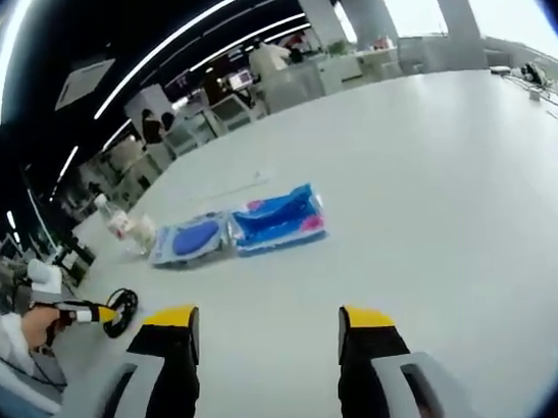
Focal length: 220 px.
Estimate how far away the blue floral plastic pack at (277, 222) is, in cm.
31.7
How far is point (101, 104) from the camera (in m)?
3.515
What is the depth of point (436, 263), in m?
0.161
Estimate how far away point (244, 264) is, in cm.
29.3
